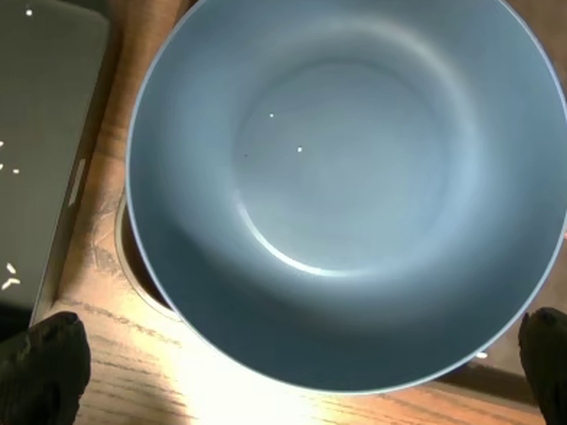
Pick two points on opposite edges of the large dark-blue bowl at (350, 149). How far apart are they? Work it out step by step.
Physical size ≈ 19.7 cm
Edges: (133, 116), (566, 216)
Apparent size = √((566 − 133)² + (216 − 116)²) = 444 px
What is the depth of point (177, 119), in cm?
21.8
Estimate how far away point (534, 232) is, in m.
0.22
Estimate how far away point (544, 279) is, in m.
0.21
